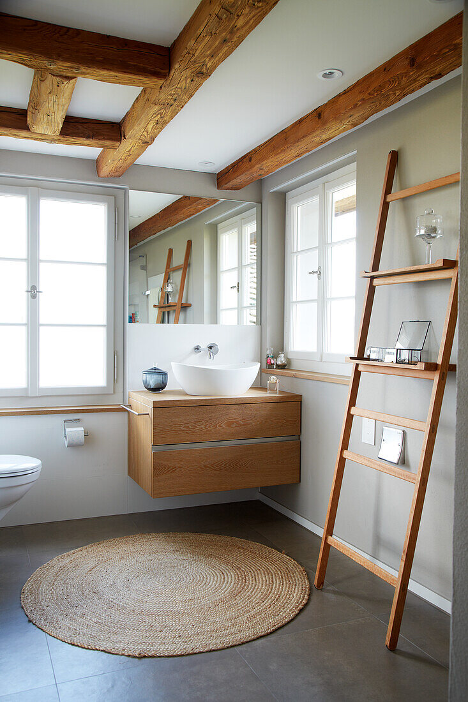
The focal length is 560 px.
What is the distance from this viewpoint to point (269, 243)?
12.5 ft

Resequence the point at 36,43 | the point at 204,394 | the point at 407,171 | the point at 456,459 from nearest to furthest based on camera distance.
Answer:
1. the point at 456,459
2. the point at 36,43
3. the point at 407,171
4. the point at 204,394

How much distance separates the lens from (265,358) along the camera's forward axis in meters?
3.87

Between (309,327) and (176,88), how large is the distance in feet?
5.79

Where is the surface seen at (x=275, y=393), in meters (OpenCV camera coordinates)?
(0.26, 0.27, 3.51)

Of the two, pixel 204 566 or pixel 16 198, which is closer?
pixel 204 566

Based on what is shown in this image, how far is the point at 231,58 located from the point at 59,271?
1.78 m

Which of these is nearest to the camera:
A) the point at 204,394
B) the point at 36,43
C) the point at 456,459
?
the point at 456,459

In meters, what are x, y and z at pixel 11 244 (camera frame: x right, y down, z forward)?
(-1.34, -0.65, 3.38)

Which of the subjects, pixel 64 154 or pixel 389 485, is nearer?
pixel 389 485

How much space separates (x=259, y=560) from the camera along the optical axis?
2.86m

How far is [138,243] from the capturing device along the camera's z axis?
11.9 feet

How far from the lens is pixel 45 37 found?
1.98 metres

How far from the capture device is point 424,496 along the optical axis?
2.12m

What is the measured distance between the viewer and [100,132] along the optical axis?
9.58ft

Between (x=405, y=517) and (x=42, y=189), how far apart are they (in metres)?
2.77

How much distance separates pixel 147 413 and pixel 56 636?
1.27m

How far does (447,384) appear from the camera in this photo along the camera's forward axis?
7.52ft

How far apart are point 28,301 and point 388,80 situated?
7.66 ft

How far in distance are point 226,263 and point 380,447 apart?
5.72ft

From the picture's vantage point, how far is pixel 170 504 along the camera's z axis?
3.74m

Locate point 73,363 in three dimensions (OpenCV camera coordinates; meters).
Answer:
(-1.01, 0.08, 3.53)

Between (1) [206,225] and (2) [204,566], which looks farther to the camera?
(1) [206,225]
